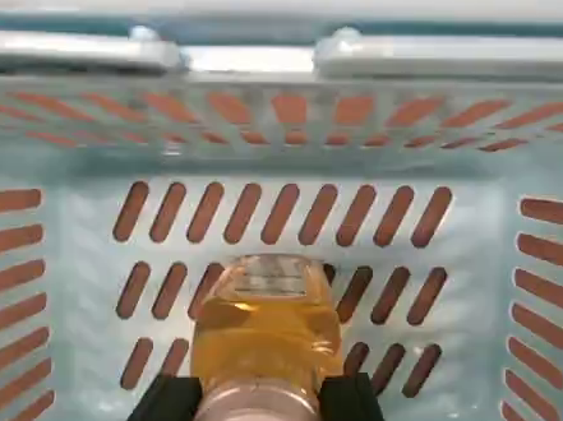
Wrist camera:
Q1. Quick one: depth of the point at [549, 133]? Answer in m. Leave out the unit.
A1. 0.190

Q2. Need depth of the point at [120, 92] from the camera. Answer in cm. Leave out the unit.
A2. 13.5

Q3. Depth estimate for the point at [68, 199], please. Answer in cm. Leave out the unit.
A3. 28.9

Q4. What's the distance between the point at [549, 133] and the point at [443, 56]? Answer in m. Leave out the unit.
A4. 0.109

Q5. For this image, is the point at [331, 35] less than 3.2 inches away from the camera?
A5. No.

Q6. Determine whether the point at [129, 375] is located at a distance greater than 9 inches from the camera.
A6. Yes.

